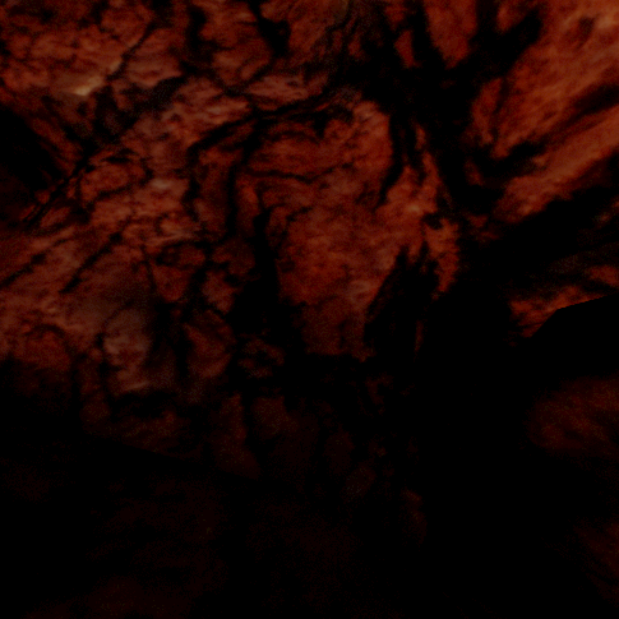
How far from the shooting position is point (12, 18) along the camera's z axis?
4.76 meters

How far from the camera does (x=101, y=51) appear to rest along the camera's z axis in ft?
15.9

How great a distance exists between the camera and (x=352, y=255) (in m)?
4.78

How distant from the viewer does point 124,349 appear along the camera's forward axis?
476 cm

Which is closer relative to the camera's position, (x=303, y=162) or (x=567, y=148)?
(x=567, y=148)

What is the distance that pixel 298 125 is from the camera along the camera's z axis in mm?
4922

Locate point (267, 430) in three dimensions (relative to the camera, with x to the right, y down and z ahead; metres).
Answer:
(-0.46, 1.39, 4.89)

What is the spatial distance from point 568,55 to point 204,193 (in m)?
4.01

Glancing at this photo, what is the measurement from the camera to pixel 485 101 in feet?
12.8

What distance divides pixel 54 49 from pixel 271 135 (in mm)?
2623

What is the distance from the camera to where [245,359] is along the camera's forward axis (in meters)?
5.01

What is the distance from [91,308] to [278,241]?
7.25ft

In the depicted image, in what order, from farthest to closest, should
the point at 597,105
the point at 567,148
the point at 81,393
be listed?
1. the point at 81,393
2. the point at 567,148
3. the point at 597,105

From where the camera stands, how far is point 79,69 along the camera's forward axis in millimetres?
4819

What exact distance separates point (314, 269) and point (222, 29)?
321cm

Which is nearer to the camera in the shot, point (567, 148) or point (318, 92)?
point (567, 148)

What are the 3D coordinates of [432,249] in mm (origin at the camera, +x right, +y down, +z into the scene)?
(1397, -686, 4478)

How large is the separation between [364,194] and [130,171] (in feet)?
8.92

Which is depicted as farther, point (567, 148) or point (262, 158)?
point (262, 158)

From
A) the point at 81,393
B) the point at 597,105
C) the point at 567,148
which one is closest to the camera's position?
the point at 597,105

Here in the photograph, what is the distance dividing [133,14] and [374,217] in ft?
12.5

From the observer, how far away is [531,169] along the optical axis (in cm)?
379

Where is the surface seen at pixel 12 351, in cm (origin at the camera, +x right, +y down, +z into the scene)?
(-321, 44, 479)
